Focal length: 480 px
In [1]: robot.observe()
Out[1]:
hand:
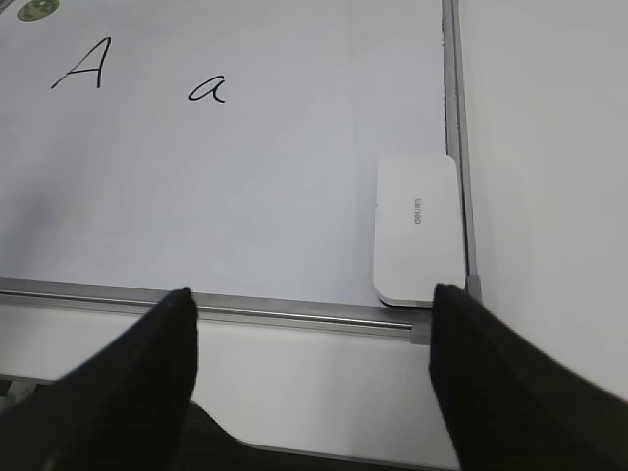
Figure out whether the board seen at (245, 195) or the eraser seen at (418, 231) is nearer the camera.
the eraser
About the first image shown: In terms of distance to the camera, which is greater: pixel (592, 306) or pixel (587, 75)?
pixel (587, 75)
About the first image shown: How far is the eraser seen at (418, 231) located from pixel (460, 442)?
roughly 10.0 inches
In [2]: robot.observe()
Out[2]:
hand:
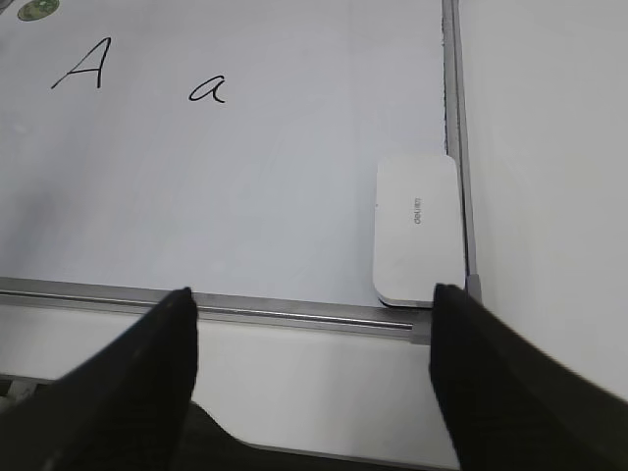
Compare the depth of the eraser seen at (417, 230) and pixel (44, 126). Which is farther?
pixel (44, 126)
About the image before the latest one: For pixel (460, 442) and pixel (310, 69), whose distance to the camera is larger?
pixel (310, 69)
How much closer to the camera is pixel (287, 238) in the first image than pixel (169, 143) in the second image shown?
3.0 inches
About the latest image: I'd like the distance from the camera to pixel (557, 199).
roughly 15.6 inches
